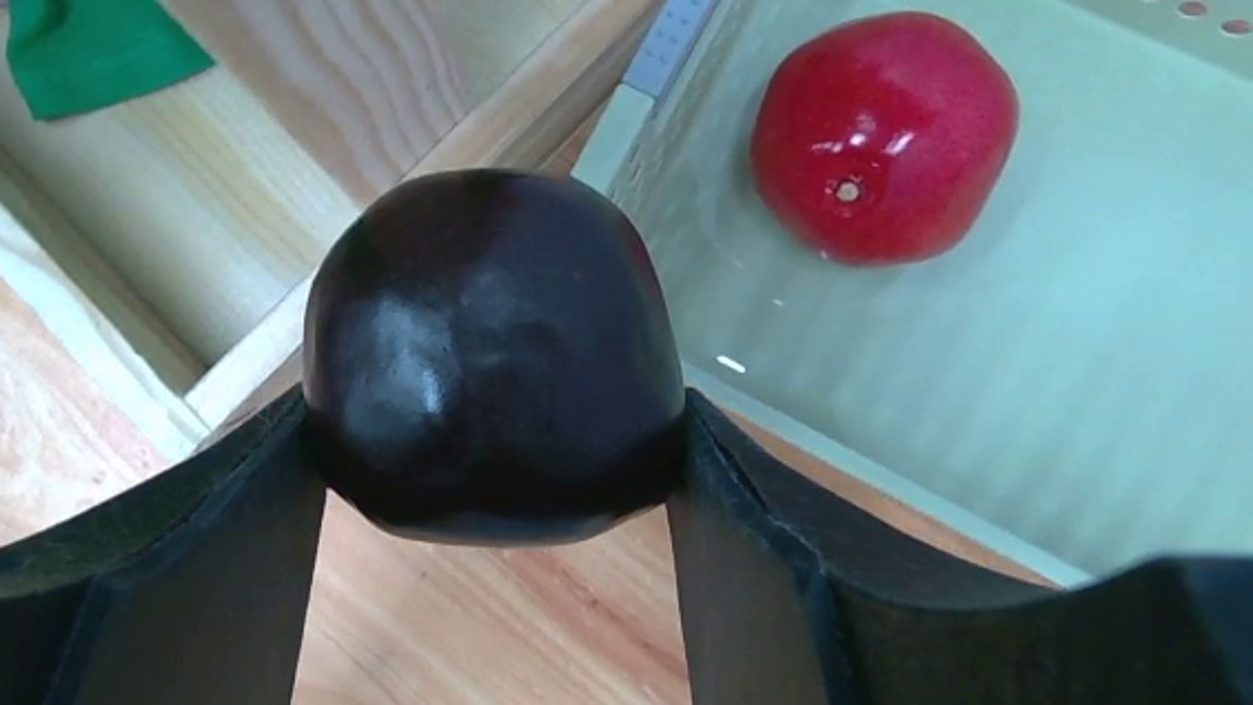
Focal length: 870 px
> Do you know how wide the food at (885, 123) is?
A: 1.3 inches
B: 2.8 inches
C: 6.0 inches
B
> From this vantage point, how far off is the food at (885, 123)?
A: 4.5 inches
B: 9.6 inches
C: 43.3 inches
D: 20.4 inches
B
